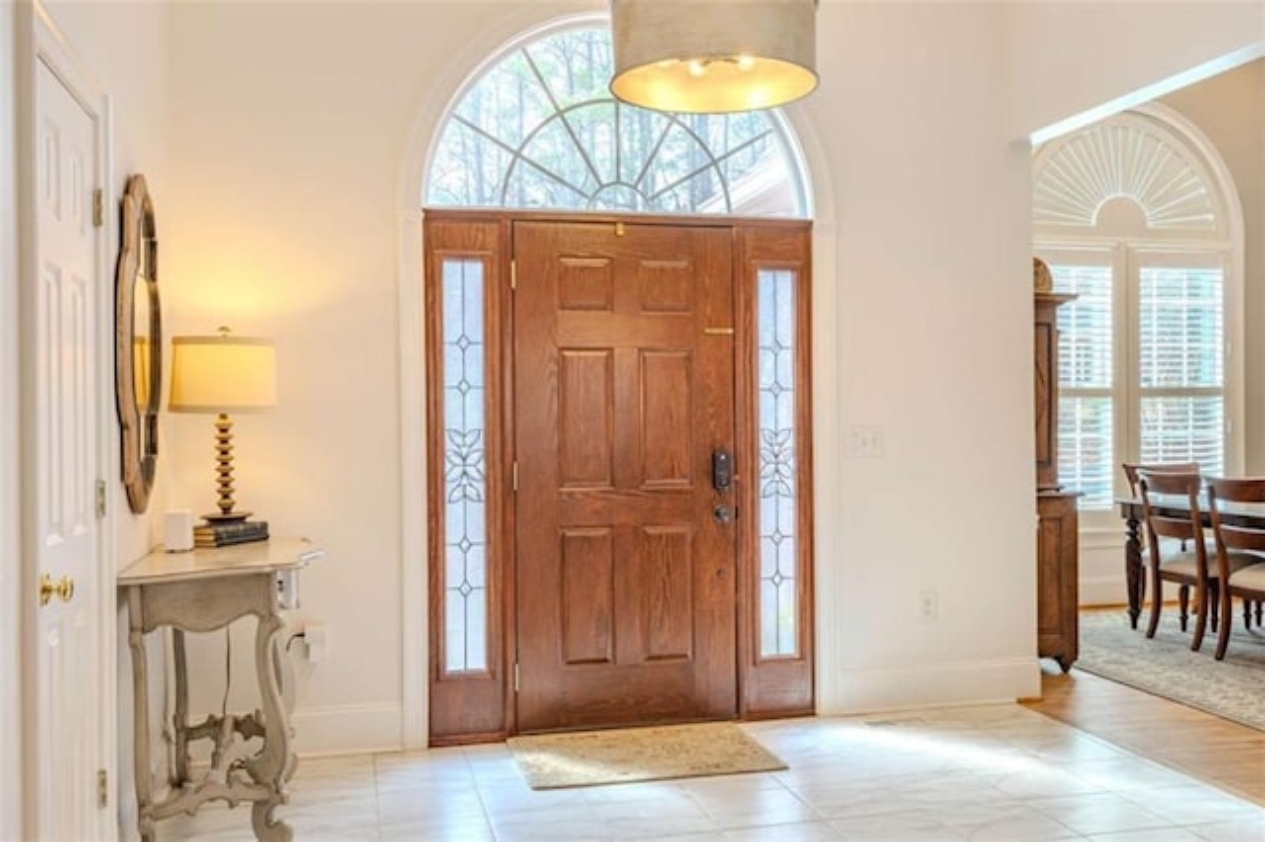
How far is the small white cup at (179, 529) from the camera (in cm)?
352.5
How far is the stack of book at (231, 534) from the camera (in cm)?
368.0
